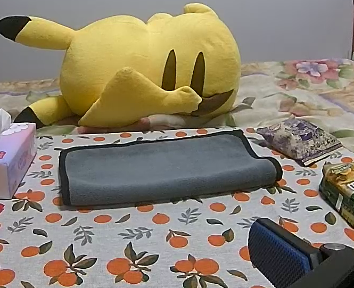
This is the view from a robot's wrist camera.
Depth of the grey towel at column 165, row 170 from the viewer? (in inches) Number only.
22.0

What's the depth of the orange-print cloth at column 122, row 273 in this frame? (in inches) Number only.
14.9

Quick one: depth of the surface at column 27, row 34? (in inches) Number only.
29.0

